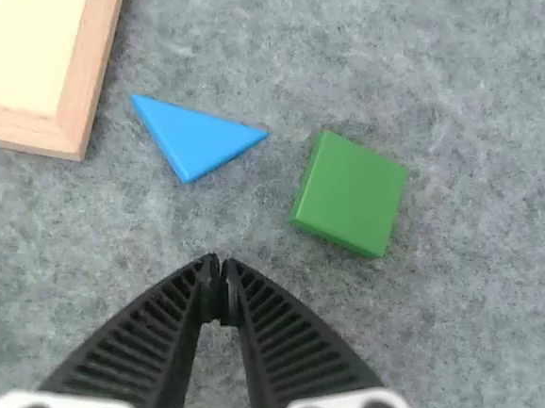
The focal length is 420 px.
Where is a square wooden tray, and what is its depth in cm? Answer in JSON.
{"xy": [28, 38], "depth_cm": 14.3}
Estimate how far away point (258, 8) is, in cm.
16.8
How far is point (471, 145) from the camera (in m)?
0.179
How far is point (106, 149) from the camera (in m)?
0.145
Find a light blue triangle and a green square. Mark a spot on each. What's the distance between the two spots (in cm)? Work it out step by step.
Light blue triangle: pixel (198, 141), depth ≈ 14.4 cm
Green square: pixel (347, 203), depth ≈ 15.1 cm
Offset in the image plane ≈ 5.6 cm
Depth offset = 15.1 − 14.4 = 0.7 cm
Total distance = √(offset in the image plane² + depth offset²) = √(5.6² + 0.7²) = 5.6 cm
